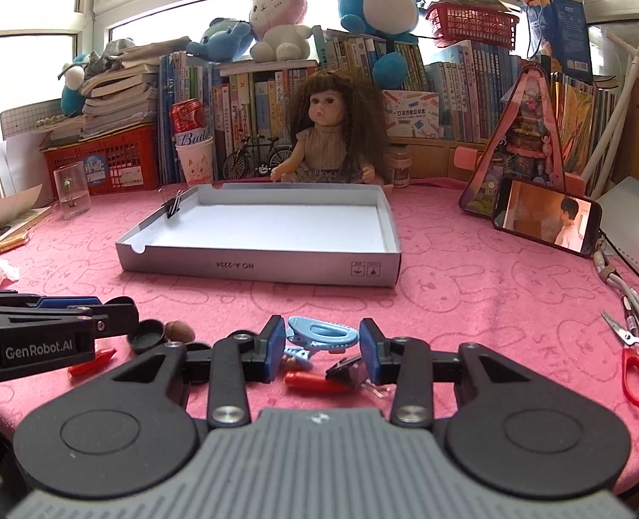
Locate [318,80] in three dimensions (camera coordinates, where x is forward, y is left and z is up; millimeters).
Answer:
(469, 2, 299)

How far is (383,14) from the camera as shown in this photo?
0.513 meters

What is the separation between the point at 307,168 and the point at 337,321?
1.257 ft

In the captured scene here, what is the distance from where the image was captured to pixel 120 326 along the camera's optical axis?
0.490 feet

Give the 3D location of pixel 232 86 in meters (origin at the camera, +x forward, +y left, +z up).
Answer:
(0.579, 0.184, 0.365)

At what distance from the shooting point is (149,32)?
659 millimetres

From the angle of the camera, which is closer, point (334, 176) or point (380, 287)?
point (380, 287)

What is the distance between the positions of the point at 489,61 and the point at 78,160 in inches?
39.53

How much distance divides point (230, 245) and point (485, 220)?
1.216 ft

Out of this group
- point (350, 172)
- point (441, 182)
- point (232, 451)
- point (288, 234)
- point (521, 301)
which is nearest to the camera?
point (232, 451)

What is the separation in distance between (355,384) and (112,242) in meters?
0.387

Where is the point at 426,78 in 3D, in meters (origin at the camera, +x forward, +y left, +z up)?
(0.576, -0.232, 0.391)

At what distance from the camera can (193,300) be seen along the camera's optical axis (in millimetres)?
271

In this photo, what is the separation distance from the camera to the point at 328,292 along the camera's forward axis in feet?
0.934

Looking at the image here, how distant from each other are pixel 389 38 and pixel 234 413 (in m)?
0.731

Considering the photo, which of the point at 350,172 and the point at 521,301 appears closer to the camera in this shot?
the point at 521,301

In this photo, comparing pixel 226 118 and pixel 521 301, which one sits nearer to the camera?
pixel 521 301

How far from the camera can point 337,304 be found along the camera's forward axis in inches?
10.63

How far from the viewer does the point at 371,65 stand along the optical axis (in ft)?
1.886

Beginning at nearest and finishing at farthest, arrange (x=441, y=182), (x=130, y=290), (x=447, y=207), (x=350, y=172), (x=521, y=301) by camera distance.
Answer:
1. (x=521, y=301)
2. (x=130, y=290)
3. (x=447, y=207)
4. (x=350, y=172)
5. (x=441, y=182)

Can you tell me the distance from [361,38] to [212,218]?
48.9 centimetres

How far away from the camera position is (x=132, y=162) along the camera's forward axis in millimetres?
602

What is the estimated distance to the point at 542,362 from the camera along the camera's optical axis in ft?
0.623
